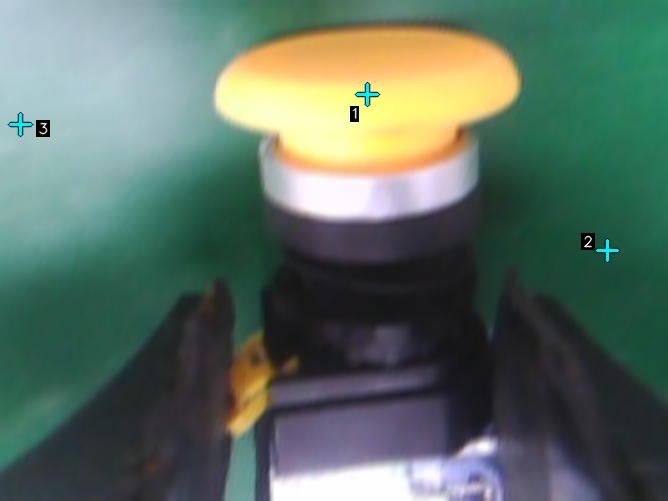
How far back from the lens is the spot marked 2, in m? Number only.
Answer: 0.149
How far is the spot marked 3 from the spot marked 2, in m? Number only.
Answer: 0.097
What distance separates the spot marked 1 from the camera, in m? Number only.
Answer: 0.110
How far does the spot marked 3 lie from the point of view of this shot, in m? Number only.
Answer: 0.135
